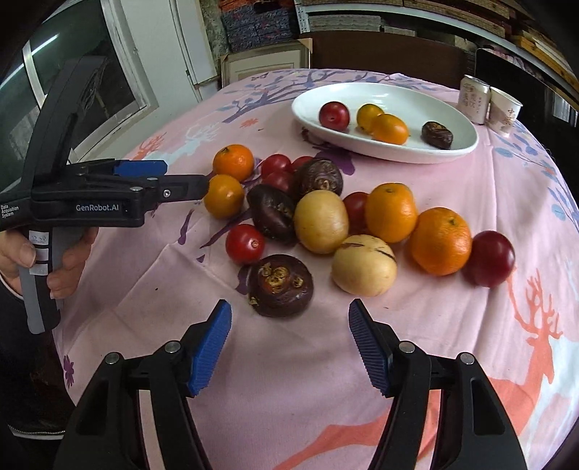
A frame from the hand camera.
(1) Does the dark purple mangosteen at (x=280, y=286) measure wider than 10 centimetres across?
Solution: No
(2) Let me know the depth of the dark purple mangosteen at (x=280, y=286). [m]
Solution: 0.129 metres
